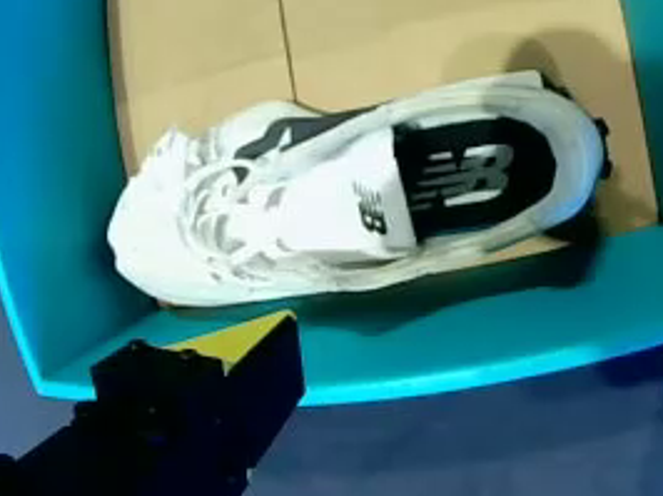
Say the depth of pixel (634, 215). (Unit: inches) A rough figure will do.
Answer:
11 inches.
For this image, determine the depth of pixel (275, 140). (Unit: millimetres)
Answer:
261 millimetres.
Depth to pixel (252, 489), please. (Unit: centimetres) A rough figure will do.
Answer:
42 centimetres.
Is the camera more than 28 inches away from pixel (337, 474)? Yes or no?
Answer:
No.
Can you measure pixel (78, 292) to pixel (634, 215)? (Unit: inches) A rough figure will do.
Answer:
14 inches.
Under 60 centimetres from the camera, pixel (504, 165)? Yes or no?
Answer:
Yes.
